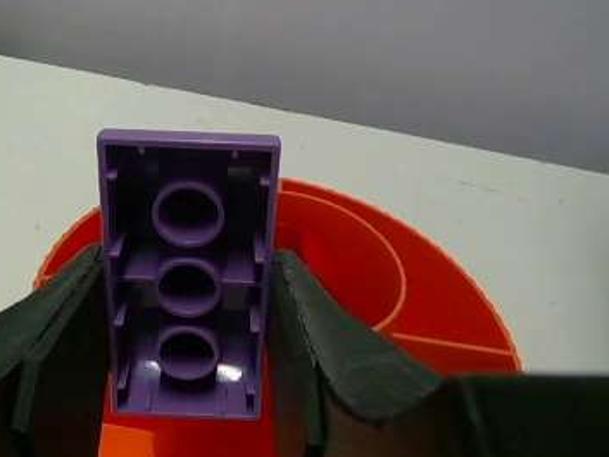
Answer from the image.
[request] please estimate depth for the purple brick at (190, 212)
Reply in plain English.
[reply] The distance between the lens and the purple brick at (190, 212) is 12.5 cm.
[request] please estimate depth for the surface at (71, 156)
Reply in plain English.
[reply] The distance between the lens and the surface at (71, 156) is 40.6 cm.
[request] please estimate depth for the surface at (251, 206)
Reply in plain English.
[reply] The distance between the lens and the surface at (251, 206) is 12.5 cm.
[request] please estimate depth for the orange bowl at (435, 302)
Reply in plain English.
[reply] The distance between the lens and the orange bowl at (435, 302) is 25.4 cm.
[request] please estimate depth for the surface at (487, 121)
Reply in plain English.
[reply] The distance between the lens and the surface at (487, 121) is 57.4 cm.
